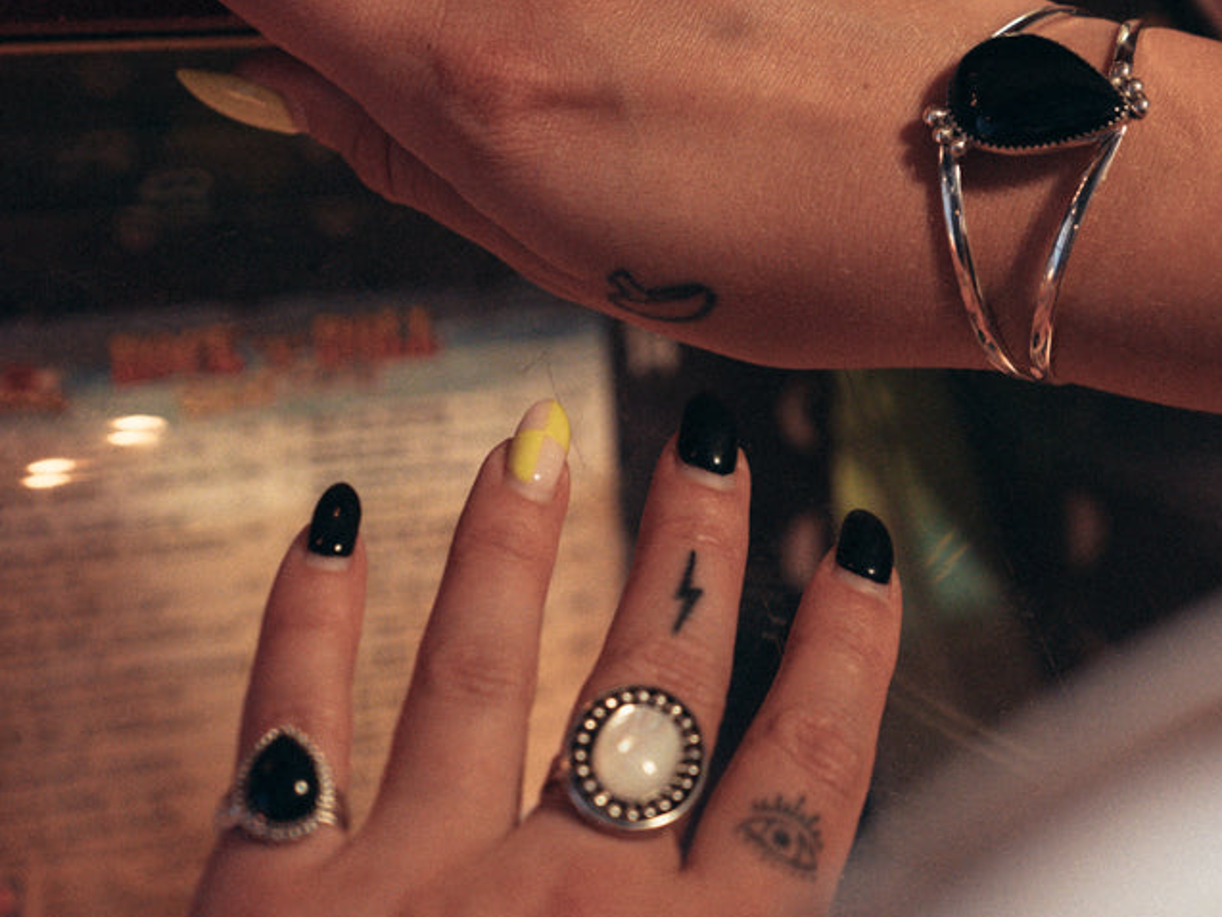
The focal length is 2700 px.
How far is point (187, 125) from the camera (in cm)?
45.3
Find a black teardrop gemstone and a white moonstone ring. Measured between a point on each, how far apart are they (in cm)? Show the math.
Black teardrop gemstone: pixel (1029, 96), depth ≈ 41.2 cm
White moonstone ring: pixel (630, 762), depth ≈ 39.0 cm
Gap across the image ≈ 11.2 cm
Depth gap = 41.2 − 39.0 = 2.2 cm
Distance = √(gap across the image² + depth gap²) = √(11.2² + 2.2²) = 11.4 cm
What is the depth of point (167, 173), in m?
0.448
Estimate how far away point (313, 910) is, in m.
0.375
